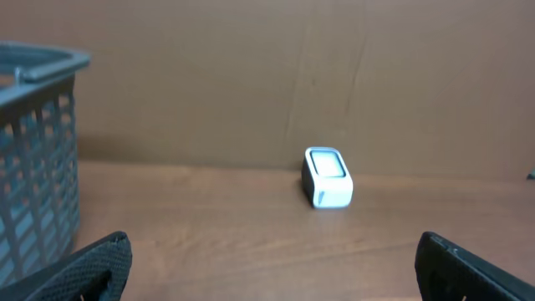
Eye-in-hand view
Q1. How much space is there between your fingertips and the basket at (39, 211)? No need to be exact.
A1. That's about 0.30 meters.

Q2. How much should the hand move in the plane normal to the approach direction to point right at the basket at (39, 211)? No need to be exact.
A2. It's 0.24 meters left and 0.11 meters down in the gripper's frame.

